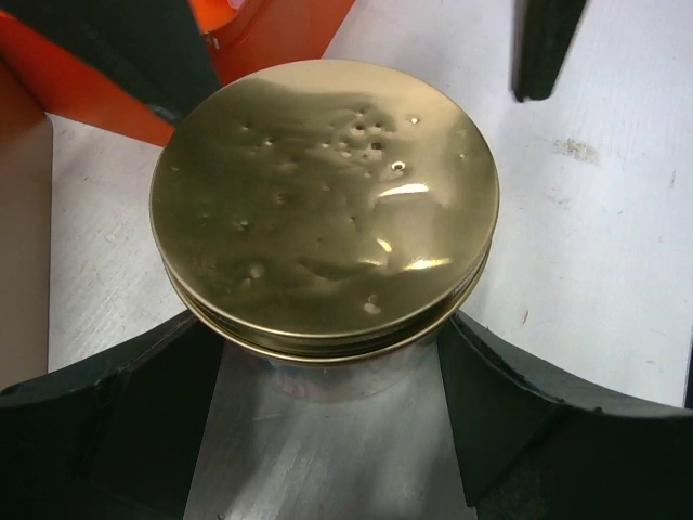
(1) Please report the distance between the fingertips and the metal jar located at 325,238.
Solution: 6.4 centimetres.
